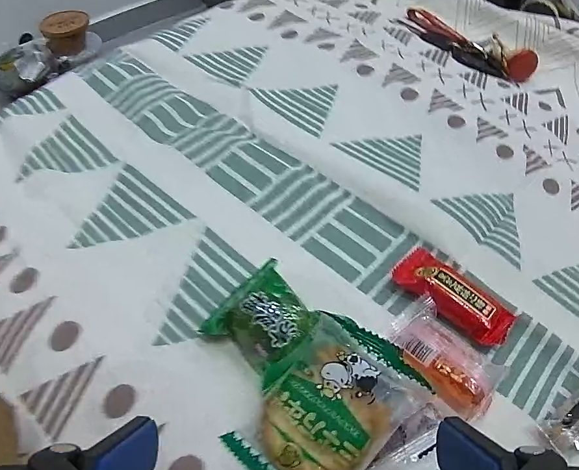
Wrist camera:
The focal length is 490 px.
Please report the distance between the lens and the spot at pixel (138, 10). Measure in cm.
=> The spot at pixel (138, 10) is at a depth of 136.0 cm.
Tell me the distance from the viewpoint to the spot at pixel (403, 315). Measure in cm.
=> The depth of the spot at pixel (403, 315) is 24.3 cm.
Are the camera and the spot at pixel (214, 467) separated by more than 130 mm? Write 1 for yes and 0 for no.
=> 1
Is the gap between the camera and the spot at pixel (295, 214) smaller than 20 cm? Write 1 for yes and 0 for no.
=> 0
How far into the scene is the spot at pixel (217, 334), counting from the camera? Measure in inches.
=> The spot at pixel (217, 334) has a depth from the camera of 9.2 in.
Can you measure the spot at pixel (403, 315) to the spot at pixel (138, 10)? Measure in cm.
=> From the spot at pixel (403, 315) to the spot at pixel (138, 10) it is 145.1 cm.
